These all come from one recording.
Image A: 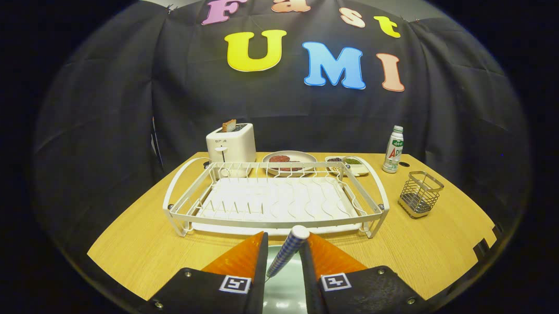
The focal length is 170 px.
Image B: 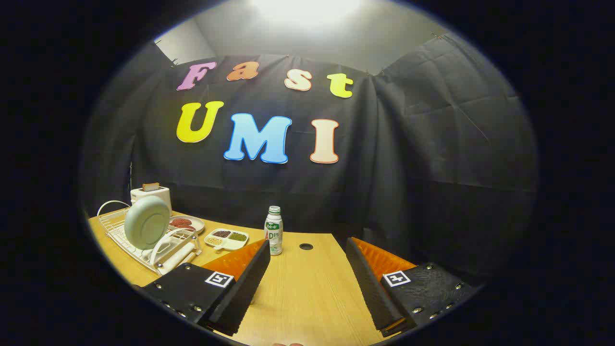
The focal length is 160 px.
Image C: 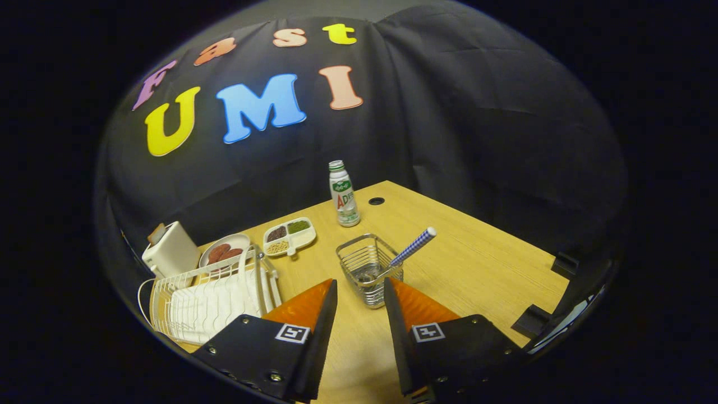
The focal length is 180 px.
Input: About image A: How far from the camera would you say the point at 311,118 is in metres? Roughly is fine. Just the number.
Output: 0.83
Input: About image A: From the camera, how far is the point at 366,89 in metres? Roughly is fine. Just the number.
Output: 0.78
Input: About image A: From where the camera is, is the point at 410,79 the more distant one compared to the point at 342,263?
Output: yes
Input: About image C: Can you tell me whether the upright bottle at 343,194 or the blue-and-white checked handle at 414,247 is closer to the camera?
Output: blue-and-white checked handle
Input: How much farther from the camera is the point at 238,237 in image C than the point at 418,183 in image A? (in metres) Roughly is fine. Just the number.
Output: 0.19
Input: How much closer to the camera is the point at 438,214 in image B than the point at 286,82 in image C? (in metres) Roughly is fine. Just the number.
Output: 0.12
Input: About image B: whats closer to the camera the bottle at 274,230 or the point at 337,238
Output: bottle at 274,230
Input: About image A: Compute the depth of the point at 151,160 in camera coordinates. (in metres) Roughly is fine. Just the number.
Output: 0.79
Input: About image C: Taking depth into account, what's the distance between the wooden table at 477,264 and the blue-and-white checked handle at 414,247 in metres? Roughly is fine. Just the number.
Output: 0.18
